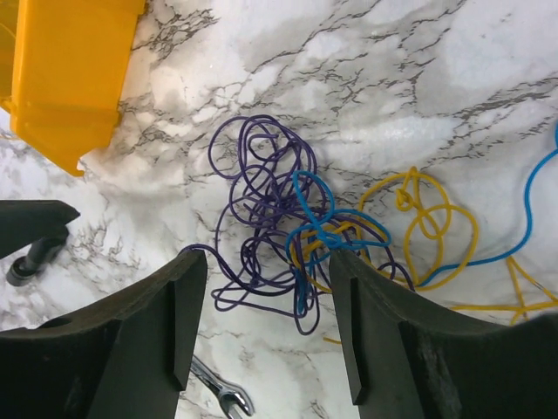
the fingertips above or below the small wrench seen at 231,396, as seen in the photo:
above
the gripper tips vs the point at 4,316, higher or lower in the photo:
higher
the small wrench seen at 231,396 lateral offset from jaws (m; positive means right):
-0.03
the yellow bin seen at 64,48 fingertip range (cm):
21
